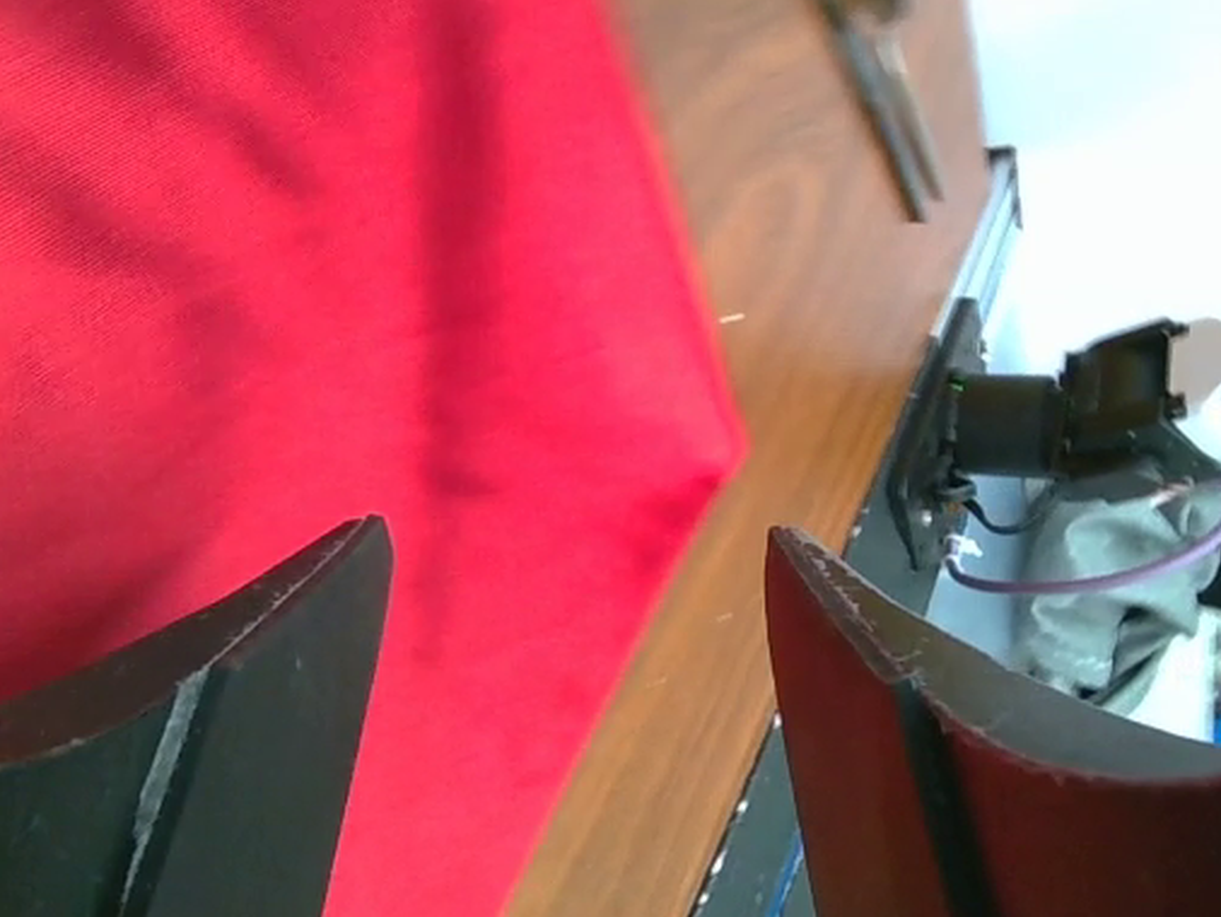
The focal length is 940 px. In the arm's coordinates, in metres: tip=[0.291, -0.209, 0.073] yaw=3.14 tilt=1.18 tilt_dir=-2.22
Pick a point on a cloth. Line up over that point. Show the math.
Cloth: pixel (259, 230)
Where the gripper would land: (298, 507)
Gap right in the picture ≈ -0.009 m
Gap up in the picture ≈ 0.054 m
Picture right, in the arm's axes = (cos(yaw), sin(yaw)) = (cos(3.14), sin(3.14)) = (-1.000, 0.002)
Picture up, in the arm's axes = (-sin(yaw), cos(yaw)) = (-0.002, -1.000)
Move = gap right · picture right + gap up · picture up = -0.009 · (-1.000, 0.002) + 0.054 · (-0.002, -1.000) = (0.009, -0.054) m
New position = tip + move = (0.291, -0.209) + (0.009, -0.054) = (0.300, -0.263) m
Length of the move = √(0.009² + (-0.054)²) = 0.055 m
Lined up before the move (within 0.02 m)? 0.055 ≥ 0.02, so no
